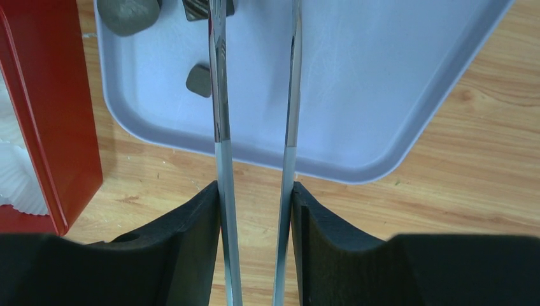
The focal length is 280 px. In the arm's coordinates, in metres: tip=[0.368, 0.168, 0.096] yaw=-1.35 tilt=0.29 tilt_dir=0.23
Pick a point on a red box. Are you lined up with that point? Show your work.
Red box: at (42, 51)
Spot straight below the gripper: (260, 126)
Error right in the picture ~ -0.113 m
Error up in the picture ~ 0.063 m
Picture right, in the arm's axes = (cos(yaw), sin(yaw)) = (cos(-1.35), sin(-1.35)) = (0.219, -0.976)
Picture up, in the arm's axes = (-sin(yaw), cos(yaw)) = (0.976, 0.219)
Move = error right * picture right + error up * picture up = -0.113 * (0.219, -0.976) + 0.063 * (0.976, 0.219) = (0.037, 0.124) m
Goal = tip + move = (0.368, 0.168) + (0.037, 0.124) = (0.405, 0.292) m
Distance to move = sqrt(0.037**2 + 0.124**2) = 0.129 m
Lined up (within 0.02 m)? 0.129 >= 0.02, so no
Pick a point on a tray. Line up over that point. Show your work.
Tray: at (390, 49)
Spot straight below the gripper: (260, 126)
Error right in the picture ~ 0.085 m
Error up in the picture ~ 0.057 m
Picture right, in the arm's axes = (cos(yaw), sin(yaw)) = (cos(-1.35), sin(-1.35)) = (0.219, -0.976)
Picture up, in the arm's axes = (-sin(yaw), cos(yaw)) = (0.976, 0.219)
Move = error right * picture right + error up * picture up = 0.085 * (0.219, -0.976) + 0.057 * (0.976, 0.219) = (0.074, -0.070) m
Goal = tip + move = (0.368, 0.168) + (0.074, -0.070) = (0.442, 0.098) m
Distance to move = sqrt(0.074**2 + (-0.070)**2) = 0.102 m
Lined up before the move (within 0.02 m)? 0.102 >= 0.02, so no
